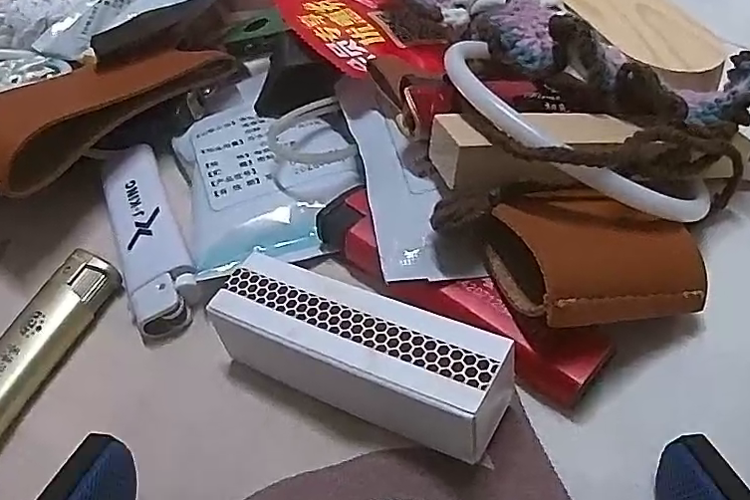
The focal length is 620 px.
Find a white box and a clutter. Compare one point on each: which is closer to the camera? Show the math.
White box: at (435, 379), depth ~ 11.1 cm
Clutter: at (76, 294), depth ~ 15.5 cm
Compare the depths: 11.1 < 15.5
Answer: white box
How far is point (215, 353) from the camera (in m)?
0.146
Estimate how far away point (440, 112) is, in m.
0.148
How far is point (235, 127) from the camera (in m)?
0.195
